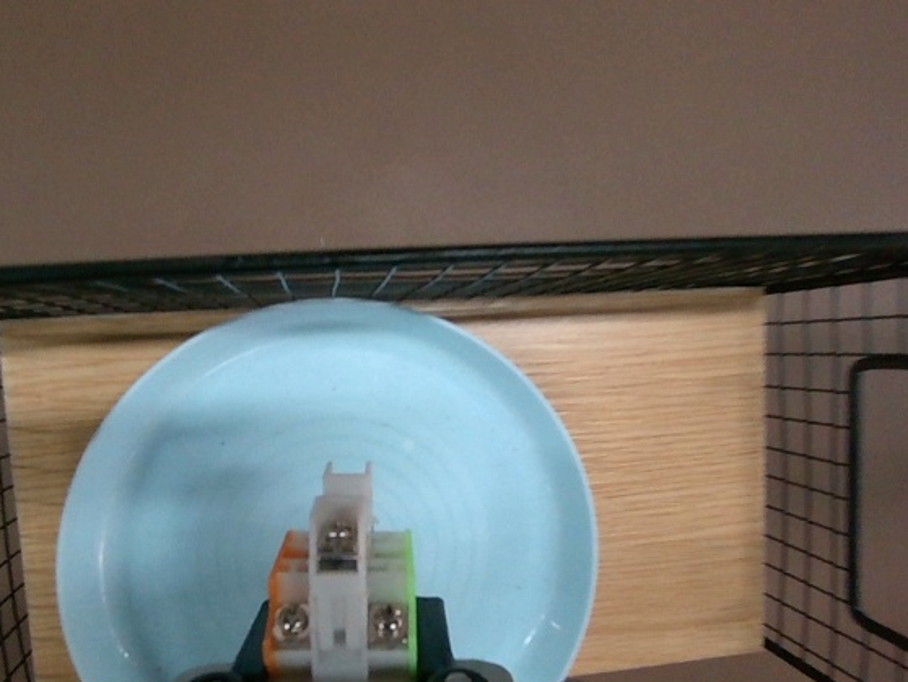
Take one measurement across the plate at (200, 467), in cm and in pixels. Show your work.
True size ≈ 17.9 cm
Edge pixels: (65, 509), (589, 495)
Apparent size = sqrt((589 - 65)^2 + (509 - 495)^2) = 524 px
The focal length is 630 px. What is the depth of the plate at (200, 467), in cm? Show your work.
Depth = focal length * true size / apparent size = 630 * 17.9 / 524 = 21.5 cm
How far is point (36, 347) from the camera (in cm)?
21.6
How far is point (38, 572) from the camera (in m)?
0.222
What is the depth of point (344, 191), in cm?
38.2
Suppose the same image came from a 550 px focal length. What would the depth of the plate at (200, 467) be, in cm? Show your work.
Depth = focal length * true size / apparent size = 550 * 17.9 / 524 = 18.8 cm
